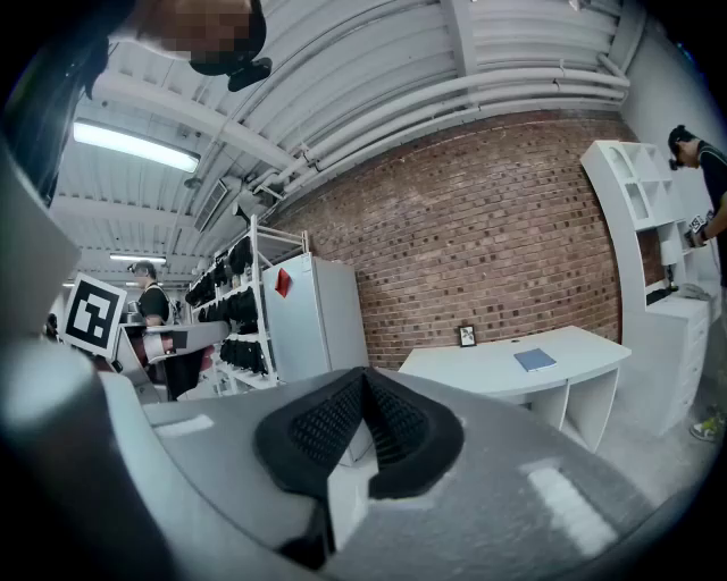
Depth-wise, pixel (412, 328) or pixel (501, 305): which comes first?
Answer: The nearer to the camera, of pixel (412, 328) and pixel (501, 305), is pixel (501, 305).
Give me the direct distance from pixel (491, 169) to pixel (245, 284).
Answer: Measured point to point, pixel (491, 169) and pixel (245, 284) are 2017 mm apart.
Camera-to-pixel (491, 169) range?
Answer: The distance between the camera and pixel (491, 169) comes out to 946 mm.
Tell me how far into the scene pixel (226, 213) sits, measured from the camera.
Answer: The picture puts pixel (226, 213) at a depth of 1776 mm.
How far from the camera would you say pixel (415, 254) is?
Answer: The distance between the camera and pixel (415, 254) comes out to 1232 mm.
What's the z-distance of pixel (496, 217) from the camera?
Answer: The camera is separated from pixel (496, 217) by 957 mm.
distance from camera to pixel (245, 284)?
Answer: From the lens, pixel (245, 284) is about 1156 mm away.
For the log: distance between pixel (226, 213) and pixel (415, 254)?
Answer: Pixel (226, 213) and pixel (415, 254) are 2318 mm apart.
